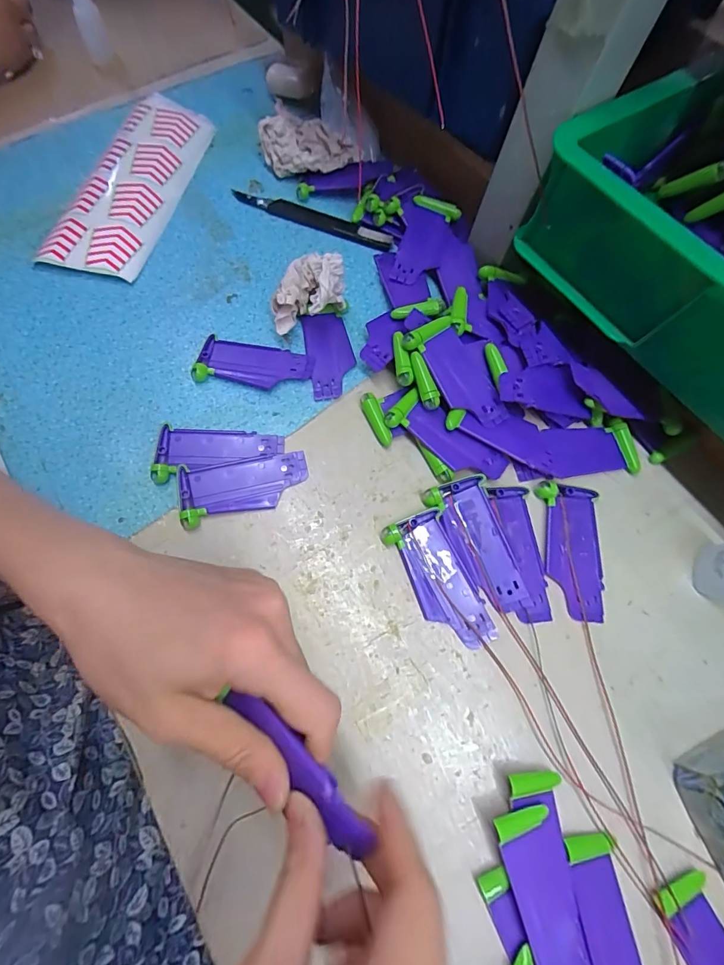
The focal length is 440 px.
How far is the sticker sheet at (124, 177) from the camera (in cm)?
42.7
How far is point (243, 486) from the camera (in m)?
0.304
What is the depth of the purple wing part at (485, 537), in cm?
29.5
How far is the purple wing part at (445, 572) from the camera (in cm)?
29.0
